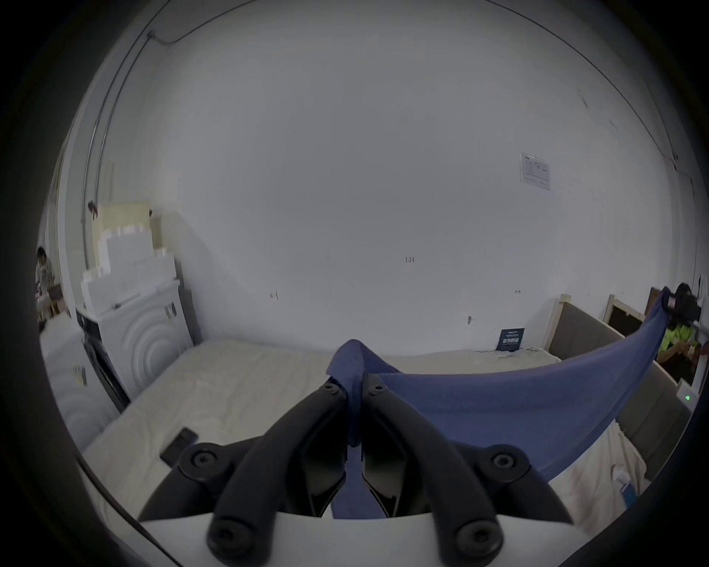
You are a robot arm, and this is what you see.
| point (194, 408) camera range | 529 millimetres |
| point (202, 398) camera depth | 585 millimetres |
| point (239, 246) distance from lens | 944 millimetres |
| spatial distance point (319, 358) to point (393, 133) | 1074 millimetres |
